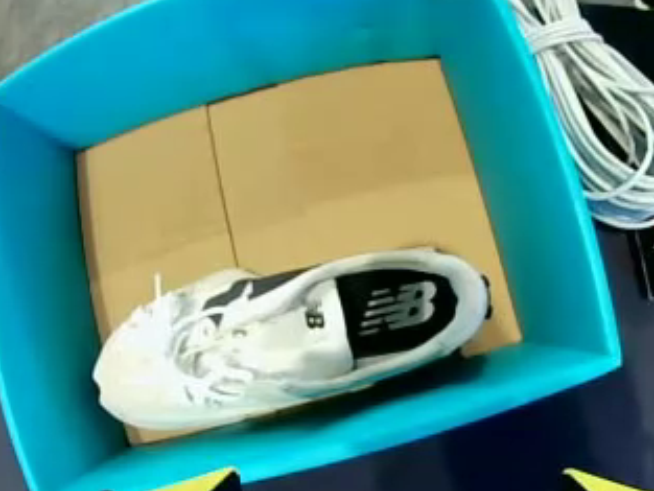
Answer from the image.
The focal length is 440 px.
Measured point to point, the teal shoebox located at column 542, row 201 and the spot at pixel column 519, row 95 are 70 millimeters apart.
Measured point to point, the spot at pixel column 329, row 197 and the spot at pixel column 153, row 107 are 179 millimeters apart.
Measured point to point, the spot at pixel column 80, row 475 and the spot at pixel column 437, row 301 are 295 millimeters apart.
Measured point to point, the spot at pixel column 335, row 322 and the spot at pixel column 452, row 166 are 188 millimeters apart.
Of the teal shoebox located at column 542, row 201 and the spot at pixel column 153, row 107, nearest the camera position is the teal shoebox located at column 542, row 201.
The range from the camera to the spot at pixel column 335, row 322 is 245 millimeters.
